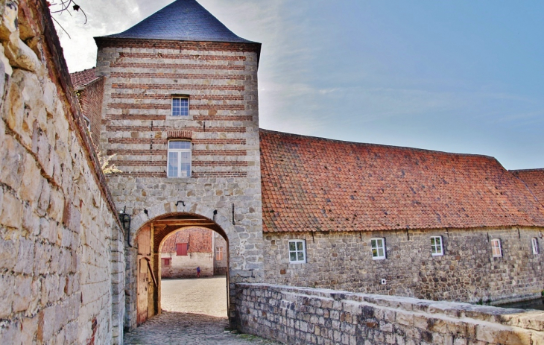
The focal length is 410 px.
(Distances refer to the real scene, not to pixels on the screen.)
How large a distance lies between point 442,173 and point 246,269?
1178cm

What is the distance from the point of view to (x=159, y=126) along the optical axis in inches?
443

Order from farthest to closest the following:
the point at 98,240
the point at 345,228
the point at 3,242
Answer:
the point at 345,228
the point at 98,240
the point at 3,242

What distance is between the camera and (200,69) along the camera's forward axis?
11.7 metres

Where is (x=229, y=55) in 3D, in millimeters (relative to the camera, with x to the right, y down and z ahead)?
(-1212, -3369, 11836)

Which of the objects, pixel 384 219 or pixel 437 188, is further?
pixel 437 188

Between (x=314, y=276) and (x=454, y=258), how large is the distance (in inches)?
248

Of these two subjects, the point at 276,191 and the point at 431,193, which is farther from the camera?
the point at 431,193

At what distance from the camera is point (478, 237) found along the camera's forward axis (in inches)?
651

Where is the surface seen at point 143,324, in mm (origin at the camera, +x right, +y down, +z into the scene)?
(-3685, 4357, 11781)

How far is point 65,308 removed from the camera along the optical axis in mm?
3234

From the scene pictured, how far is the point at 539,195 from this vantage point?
20.6 m

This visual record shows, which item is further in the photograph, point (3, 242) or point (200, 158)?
point (200, 158)

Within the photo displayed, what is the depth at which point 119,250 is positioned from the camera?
8594 mm

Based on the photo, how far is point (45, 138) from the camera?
250 centimetres

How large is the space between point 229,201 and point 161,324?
422 cm

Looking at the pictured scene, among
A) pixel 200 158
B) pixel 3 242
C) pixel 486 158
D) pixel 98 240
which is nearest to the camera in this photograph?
pixel 3 242

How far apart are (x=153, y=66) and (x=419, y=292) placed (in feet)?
37.9

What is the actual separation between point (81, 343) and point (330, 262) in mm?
9855

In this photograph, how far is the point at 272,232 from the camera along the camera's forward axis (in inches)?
476

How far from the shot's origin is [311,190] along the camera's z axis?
14.6 m

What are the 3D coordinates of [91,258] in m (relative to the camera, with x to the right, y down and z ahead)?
(-2.13, 1.02, 4.86)

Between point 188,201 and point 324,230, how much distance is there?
4.51 meters
